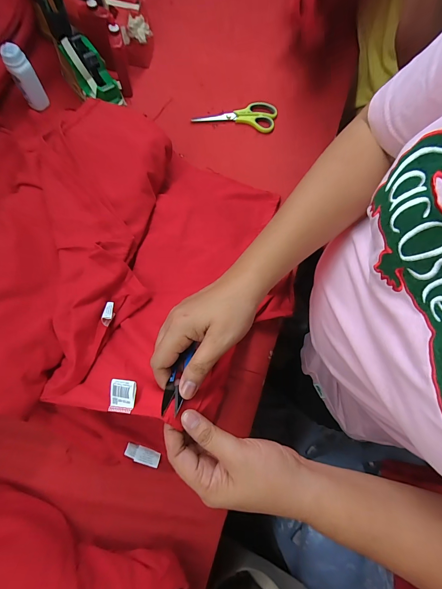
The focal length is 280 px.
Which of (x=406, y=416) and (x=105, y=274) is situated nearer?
(x=406, y=416)

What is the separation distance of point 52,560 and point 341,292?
1.593 feet

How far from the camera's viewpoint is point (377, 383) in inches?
10.20

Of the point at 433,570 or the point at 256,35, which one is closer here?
the point at 433,570

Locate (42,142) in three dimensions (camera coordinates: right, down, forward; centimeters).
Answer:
(-27.4, -23.3, 43.0)

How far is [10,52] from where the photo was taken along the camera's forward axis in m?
0.478

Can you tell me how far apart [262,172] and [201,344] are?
50.4 cm

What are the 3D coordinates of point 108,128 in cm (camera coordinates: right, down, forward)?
(-18.4, -27.2, 46.0)

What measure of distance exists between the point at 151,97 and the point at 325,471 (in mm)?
726

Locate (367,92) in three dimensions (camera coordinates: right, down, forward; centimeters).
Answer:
(39.0, -53.9, 76.2)

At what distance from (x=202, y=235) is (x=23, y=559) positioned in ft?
1.650

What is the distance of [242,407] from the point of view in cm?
45.0

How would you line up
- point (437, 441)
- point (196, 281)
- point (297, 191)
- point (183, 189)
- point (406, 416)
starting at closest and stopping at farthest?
point (437, 441), point (406, 416), point (297, 191), point (196, 281), point (183, 189)

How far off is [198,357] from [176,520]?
0.311 metres

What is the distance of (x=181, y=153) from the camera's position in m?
0.583

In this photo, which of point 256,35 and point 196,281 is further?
point 256,35

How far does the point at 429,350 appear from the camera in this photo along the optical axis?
201 mm

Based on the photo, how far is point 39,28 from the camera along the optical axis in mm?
589

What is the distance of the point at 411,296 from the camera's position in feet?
0.724

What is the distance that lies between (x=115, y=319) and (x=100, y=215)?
0.164 metres

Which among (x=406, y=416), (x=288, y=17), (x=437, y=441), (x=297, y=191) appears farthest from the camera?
(x=288, y=17)

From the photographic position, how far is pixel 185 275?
1.551 feet

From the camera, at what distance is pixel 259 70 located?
719mm
